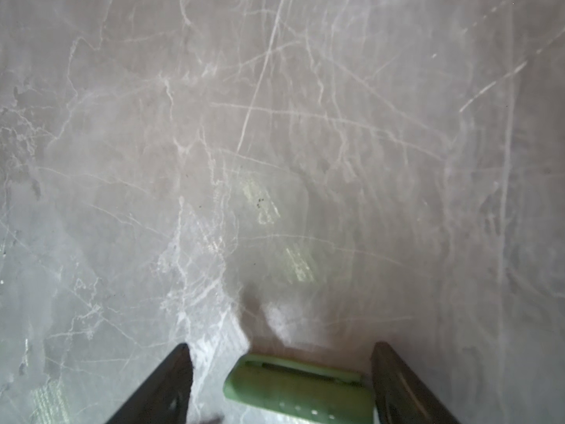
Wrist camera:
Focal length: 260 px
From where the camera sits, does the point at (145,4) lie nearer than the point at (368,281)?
No.

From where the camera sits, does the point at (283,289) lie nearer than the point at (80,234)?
Yes.

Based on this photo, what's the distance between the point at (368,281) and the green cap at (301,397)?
1.8 in.

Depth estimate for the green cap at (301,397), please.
3.8 in.

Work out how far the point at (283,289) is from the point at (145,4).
6.0 in.

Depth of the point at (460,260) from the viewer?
3.6 in.

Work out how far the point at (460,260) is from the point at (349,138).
2.2 in.

